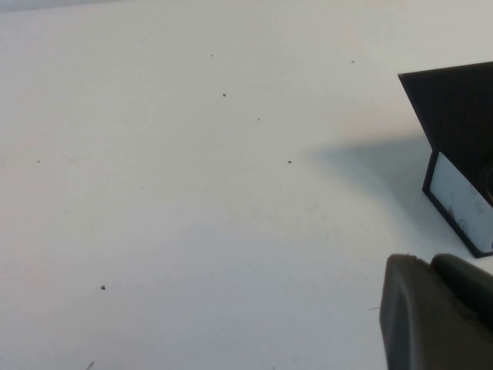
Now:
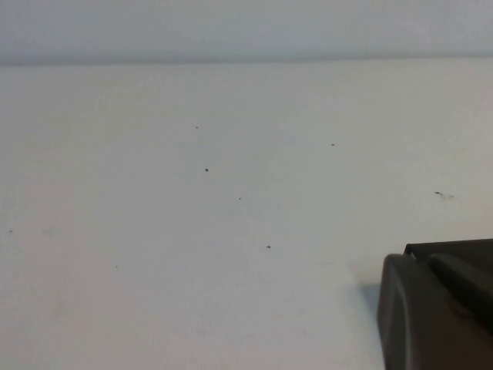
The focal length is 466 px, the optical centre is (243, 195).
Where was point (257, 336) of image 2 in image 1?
[289, 227]
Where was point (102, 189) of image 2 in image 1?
[129, 103]
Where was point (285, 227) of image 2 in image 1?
[313, 128]
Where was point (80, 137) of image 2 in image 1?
[103, 56]
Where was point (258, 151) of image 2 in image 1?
[283, 58]
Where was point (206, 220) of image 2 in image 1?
[233, 127]
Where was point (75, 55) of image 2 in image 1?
out of view
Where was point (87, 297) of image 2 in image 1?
[123, 200]
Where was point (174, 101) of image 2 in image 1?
[194, 15]
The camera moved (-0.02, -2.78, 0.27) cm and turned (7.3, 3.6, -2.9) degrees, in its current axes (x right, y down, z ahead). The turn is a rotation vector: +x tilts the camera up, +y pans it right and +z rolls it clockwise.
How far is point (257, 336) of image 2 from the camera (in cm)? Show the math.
Match in image 1: (289, 227)
Lens distortion: small
Without the rotation = (289, 227) rotated by (-7.3, -3.6, 2.9) degrees = (257, 289)
Disparity in y = 289 - 336 = -47 px
Pixels from centre = 289 - 195 = 94 px
Depth = (focal length * move down - pixels from centre * move ahead) / disparity = (466 * (-2.78) - 94 * 0.27) / (-47) = (-1295.48 - 25.38) / (-47) = -1320.86 / (-47) = 28.1 cm
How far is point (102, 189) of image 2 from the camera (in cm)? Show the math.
Match in image 1: (129, 103)
Lens distortion: small
Without the rotation = (129, 103) rotated by (-7.3, -3.6, 2.9) degrees = (103, 156)
Disparity in y = 156 - 189 = -33 px
Pixels from centre = 156 - 195 = -39 px
Depth = (focal length * move down - pixels from centre * move ahead) / disparity = (466 * (-2.78) - (-39) * 0.27) / (-33) = (-1295.48 - (-10.53)) / (-33) = -1284.95 / (-33) = 38.9 cm
